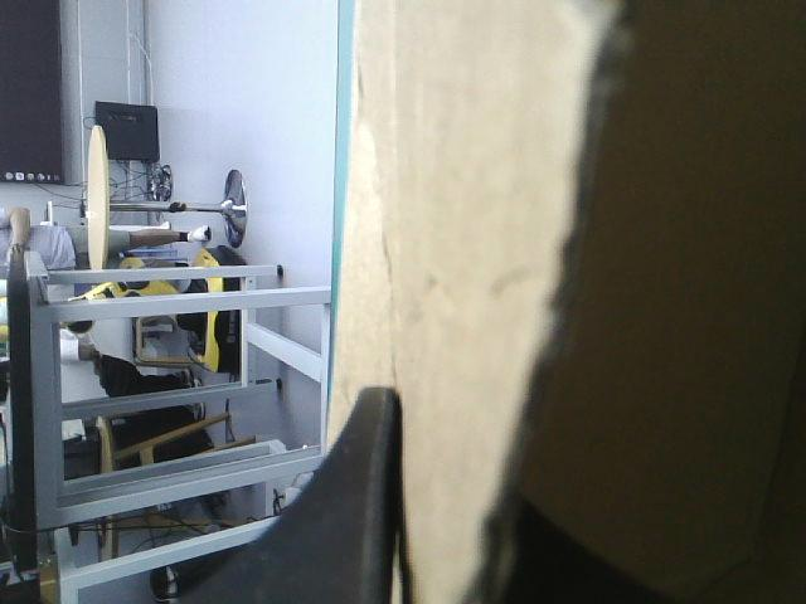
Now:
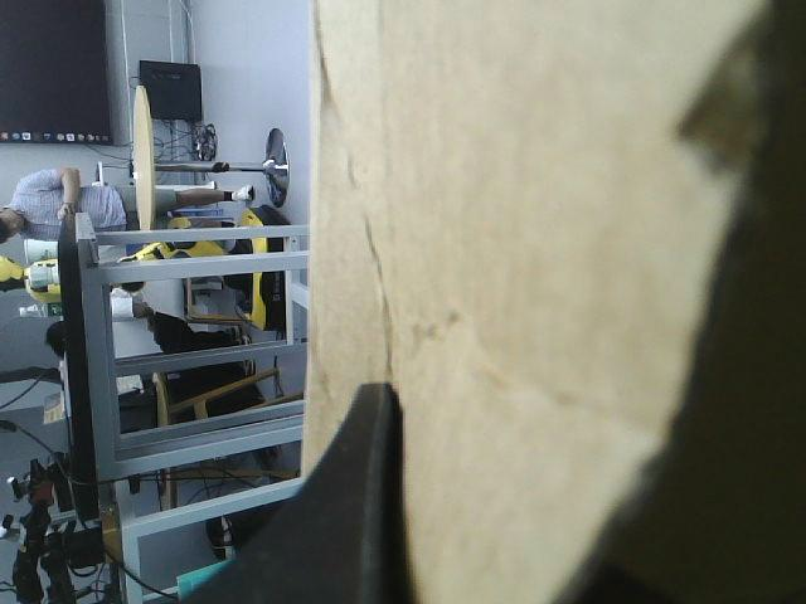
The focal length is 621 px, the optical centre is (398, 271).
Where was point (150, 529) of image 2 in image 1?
[91, 580]
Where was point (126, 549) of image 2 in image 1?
[65, 602]
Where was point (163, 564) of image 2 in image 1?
out of view
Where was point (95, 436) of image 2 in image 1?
[36, 481]
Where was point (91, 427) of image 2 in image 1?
[33, 472]
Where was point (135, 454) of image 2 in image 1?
[78, 501]
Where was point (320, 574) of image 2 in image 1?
on the gripper
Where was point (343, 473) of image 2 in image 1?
on the gripper
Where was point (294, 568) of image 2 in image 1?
on the gripper
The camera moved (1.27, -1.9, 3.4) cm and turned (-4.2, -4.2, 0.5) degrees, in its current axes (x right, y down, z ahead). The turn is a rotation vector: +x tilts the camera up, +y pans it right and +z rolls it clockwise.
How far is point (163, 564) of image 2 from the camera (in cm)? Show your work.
Match in image 1: out of view, so can't triangulate
Estimated depth ~ 222.9 cm
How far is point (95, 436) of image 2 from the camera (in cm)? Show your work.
Match in image 1: (36, 481)
Lens distortion: small
With the camera's turn undone = (36, 481) rotated by (4.2, 4.2, -0.5) degrees = (103, 427)
Disparity in y = 427 - 436 = -9 px, too small to triangulate
Estimated depth ~ 204.3 cm
